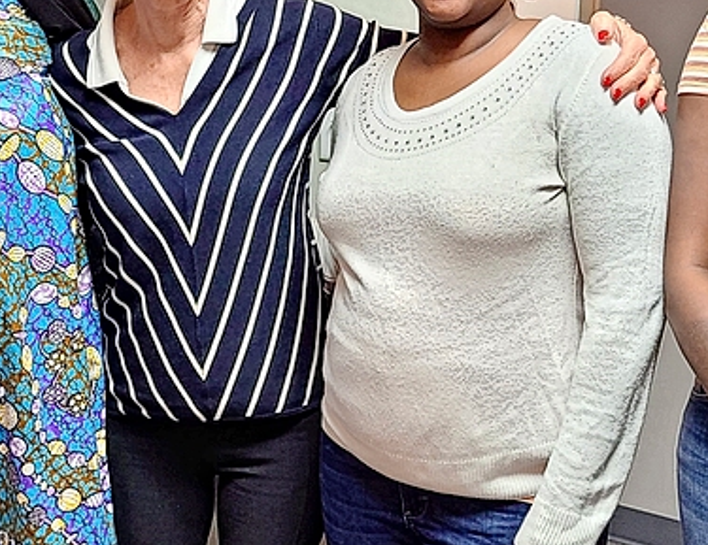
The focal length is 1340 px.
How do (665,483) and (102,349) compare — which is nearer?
(102,349)

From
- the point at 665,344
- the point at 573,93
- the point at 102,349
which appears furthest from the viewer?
the point at 665,344

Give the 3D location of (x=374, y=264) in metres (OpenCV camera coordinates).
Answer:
(0.02, -0.01, 1.50)

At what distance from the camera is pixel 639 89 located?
142 cm

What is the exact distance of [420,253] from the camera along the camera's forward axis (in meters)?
1.46

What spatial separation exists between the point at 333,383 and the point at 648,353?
1.22 ft

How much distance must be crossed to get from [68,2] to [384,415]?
0.75 metres

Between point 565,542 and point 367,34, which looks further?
point 367,34

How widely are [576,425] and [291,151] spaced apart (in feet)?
1.61

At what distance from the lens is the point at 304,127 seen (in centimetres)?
165

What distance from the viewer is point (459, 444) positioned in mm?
1461

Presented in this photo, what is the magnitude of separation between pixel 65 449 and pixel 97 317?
0.55 ft

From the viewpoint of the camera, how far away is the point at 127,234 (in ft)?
5.31

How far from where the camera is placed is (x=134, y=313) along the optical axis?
1.64 metres

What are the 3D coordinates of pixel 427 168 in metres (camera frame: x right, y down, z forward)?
(0.08, -0.11, 1.44)

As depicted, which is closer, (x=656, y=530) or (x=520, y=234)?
(x=520, y=234)

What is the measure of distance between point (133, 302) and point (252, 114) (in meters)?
0.27

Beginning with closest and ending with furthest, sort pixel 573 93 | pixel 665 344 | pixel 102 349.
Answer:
pixel 573 93
pixel 102 349
pixel 665 344

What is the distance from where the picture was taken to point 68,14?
179 cm

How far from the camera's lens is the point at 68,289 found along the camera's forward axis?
5.40 ft

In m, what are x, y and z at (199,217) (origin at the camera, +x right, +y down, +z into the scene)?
(-0.18, -0.07, 1.60)

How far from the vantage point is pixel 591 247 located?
1.41 m

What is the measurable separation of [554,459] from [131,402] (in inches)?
21.1
